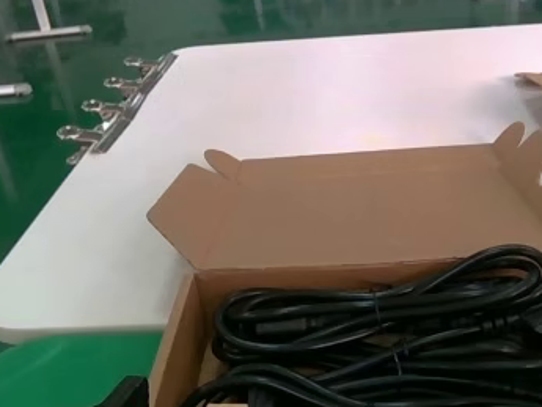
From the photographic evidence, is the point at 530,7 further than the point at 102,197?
Yes

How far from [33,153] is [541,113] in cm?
232.3

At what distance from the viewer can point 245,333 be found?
37.5 centimetres

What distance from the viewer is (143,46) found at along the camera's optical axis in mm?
3585

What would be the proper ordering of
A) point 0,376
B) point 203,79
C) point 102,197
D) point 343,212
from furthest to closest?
point 203,79 > point 102,197 > point 343,212 > point 0,376

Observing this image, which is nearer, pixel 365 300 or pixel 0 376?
pixel 365 300

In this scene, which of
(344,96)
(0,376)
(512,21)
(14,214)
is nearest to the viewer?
(0,376)

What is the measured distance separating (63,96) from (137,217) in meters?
2.735

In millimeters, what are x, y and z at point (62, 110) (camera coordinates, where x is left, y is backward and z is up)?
(958, -2924, 433)

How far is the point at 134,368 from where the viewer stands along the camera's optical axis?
40.5cm

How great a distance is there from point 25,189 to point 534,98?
6.726 feet

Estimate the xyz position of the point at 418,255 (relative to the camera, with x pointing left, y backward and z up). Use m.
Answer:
(-0.095, -0.391, -0.033)

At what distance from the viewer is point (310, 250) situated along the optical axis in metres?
0.416

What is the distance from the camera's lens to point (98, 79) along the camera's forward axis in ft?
10.551

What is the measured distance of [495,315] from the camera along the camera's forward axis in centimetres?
34.4

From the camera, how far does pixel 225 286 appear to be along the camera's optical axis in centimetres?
40.0

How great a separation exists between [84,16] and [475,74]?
4.076 m

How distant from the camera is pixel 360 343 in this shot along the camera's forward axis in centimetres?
36.8

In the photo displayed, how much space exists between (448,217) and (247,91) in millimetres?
395

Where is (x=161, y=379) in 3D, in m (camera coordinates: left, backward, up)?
(0.054, -0.324, -0.088)

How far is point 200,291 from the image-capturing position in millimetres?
400

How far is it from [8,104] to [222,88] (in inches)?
102.85

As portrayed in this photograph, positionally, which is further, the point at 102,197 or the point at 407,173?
the point at 102,197
